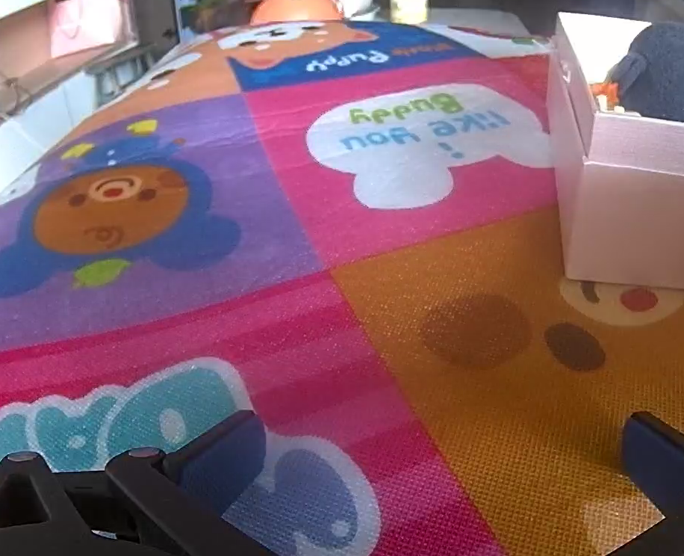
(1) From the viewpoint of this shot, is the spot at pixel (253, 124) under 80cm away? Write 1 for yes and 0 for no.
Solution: 1
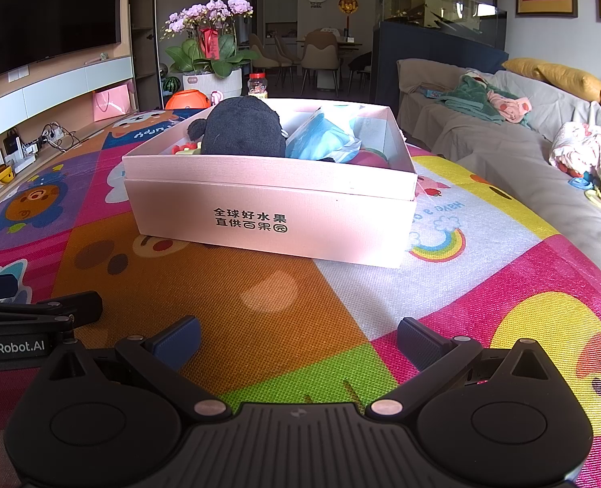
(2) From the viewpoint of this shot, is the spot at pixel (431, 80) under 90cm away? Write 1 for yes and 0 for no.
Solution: 0
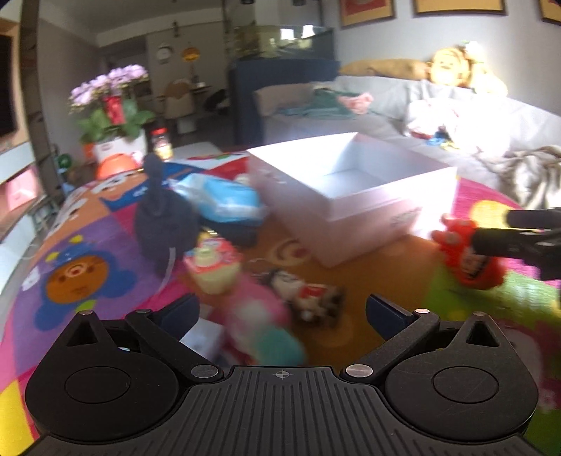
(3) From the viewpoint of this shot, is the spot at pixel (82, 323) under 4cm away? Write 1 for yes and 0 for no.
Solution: 0
